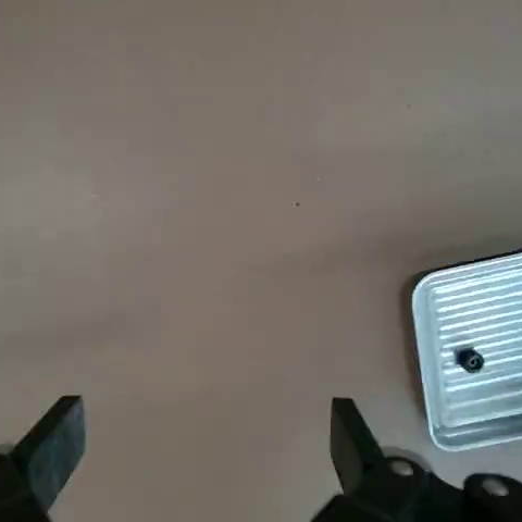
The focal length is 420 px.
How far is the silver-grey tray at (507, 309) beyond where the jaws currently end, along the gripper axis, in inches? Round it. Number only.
11
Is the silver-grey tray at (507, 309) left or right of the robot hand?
right
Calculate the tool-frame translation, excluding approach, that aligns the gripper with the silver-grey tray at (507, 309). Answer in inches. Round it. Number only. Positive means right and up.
(11, -1)
